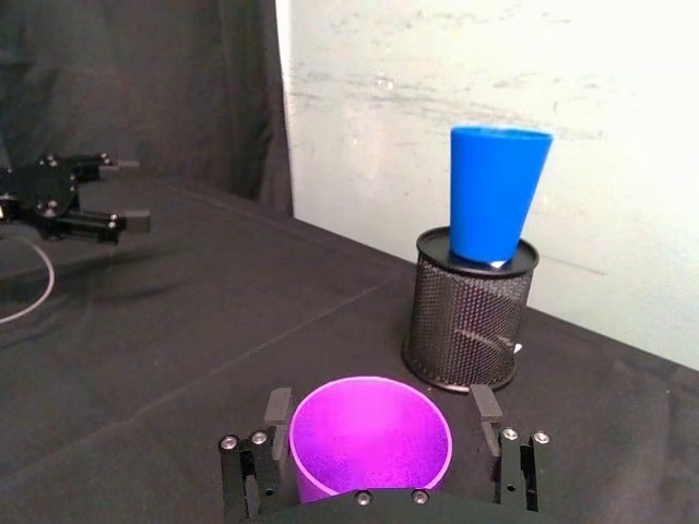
[request] How much depth separates pixel (125, 491) from pixel (253, 276) (centimeters)? No need to be exact.
[reply] 24 cm
[request] Next: pixel (422, 277) or pixel (520, 501), which is closer to the camera?
[reply] Pixel (520, 501)
[request] What distance is pixel (213, 462) from the camera at (centimeters)? No need to be exact.
[reply] 25 cm
[request] Who is nearer to the camera, pixel (137, 404) or pixel (415, 442)?
[reply] Pixel (415, 442)
[request] Kindly provide the distance between pixel (125, 491) and pixel (253, 276). Use centimeters. No need to be exact.
[reply] 27 cm
[request] How far is pixel (520, 501) located from pixel (415, 442) (centimeters)? No need to be exact.
[reply] 7 cm
